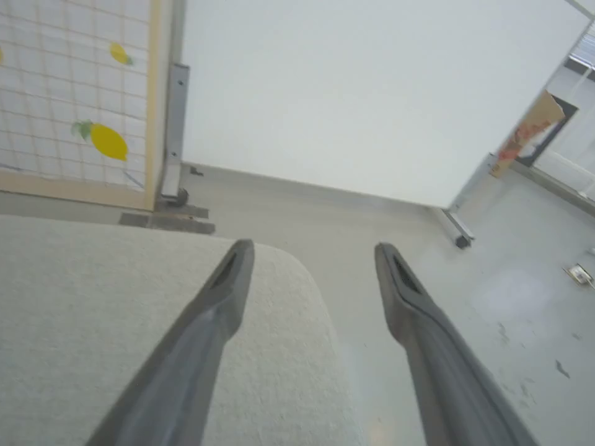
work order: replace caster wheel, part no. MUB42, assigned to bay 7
Which has the lower depth value, the spot at pixel (341,44) or the spot at pixel (547,186)? Use a full sentence. Answer: Of the two, the spot at pixel (341,44) and the spot at pixel (547,186), the one nearest the camera is the spot at pixel (341,44).
Give me the range from the camera to the spot at pixel (29,322). Use a full sentence. Answer: The camera depth at the spot at pixel (29,322) is 243 mm.
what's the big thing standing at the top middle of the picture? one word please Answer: whiteboard
Distance from the spot at pixel (421,44) to the floor seen at (525,322)? Use a full sentence. Answer: Between the floor seen at (525,322) and the spot at pixel (421,44), the distance is 876 mm.
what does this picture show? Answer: a gripper's two dark fingers reach over a pale grey tabletop, with a whiteboard on a wheeled stand, a panel with a lemon pattern and a shiny grey floor behind.
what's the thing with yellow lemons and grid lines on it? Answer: a white panel or sheet with a light wood-coloured border
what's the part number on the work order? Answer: it's MUB42
So how far away from us is the floor seen at (525,322) in this picture? Use a full sentence. Answer: From the lens, the floor seen at (525,322) is about 891 mm away.
